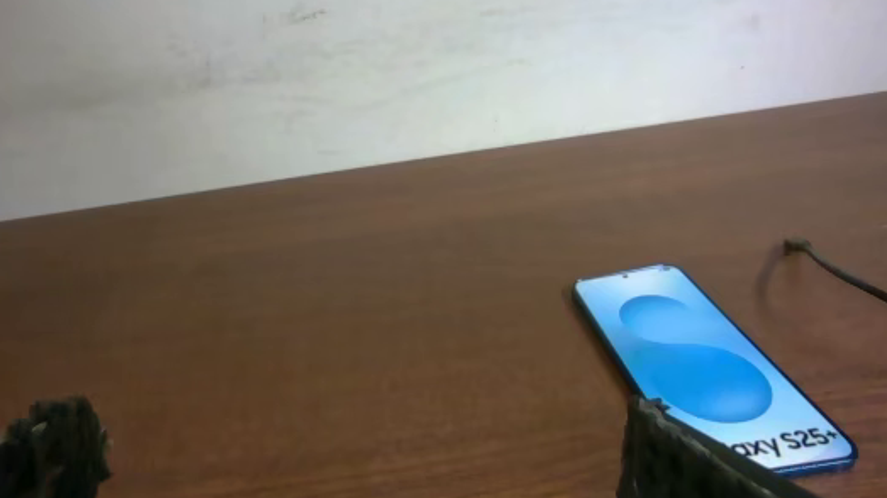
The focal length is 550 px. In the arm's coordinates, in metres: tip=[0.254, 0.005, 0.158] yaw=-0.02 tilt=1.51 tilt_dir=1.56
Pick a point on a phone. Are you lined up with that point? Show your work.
Phone: pixel (694, 363)
Spot straight below the gripper: below the picture
Offset right in the picture ≈ 0.156 m
Offset up in the picture ≈ 0.165 m
Picture right, in the arm's axes = (cos(yaw), sin(yaw)) = (cos(-0.02), sin(-0.02)) = (1.000, -0.020)
Picture up, in the arm's axes = (-sin(yaw), cos(yaw)) = (0.020, 1.000)
Move = offset right · picture right + offset up · picture up = 0.156 · (1.000, -0.020) + 0.165 · (0.020, 1.000) = (0.159, 0.162) m
Goal = tip + move = (0.254, 0.005) + (0.159, 0.162) = (0.413, 0.167) m
Length of the move = √(0.159² + 0.162²) = 0.227 m
Lined up (within 0.02 m)? 0.227 ≥ 0.02, so no
